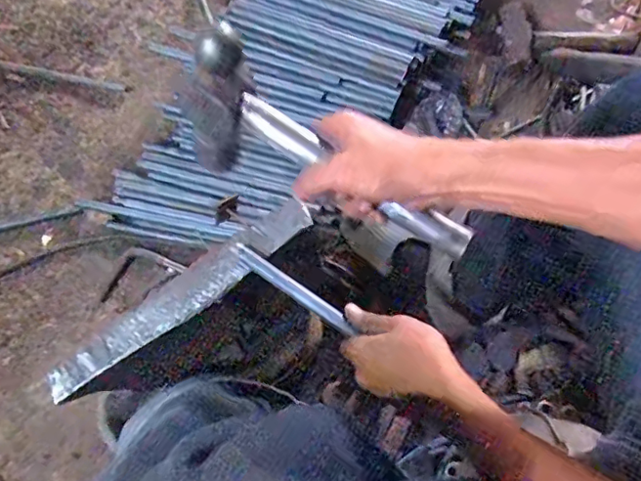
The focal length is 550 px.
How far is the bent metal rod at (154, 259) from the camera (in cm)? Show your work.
Edge pixels: (99, 303), (168, 258)
True size across the view ≈ 14.3 cm
Size in the image = √((168 - 99)² + (303 - 258)²) = 82 px
Distance = focal length · true size / size in the image = 550 · 14.3 / 82 = 95.9 cm
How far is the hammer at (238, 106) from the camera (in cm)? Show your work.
Edge pixels: (198, 38), (456, 259)
True size across the view ≈ 26.5 cm
Size in the image = √((456 - 198)² + (259 - 38)²) = 340 px
Distance = focal length · true size / size in the image = 550 · 26.5 / 340 = 42.9 cm
